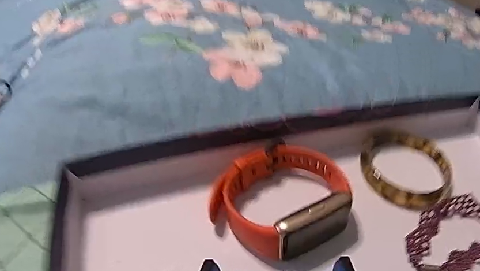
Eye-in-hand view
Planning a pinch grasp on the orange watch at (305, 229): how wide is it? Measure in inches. 2.6 inches
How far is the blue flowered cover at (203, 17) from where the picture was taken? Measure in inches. 20.8 inches
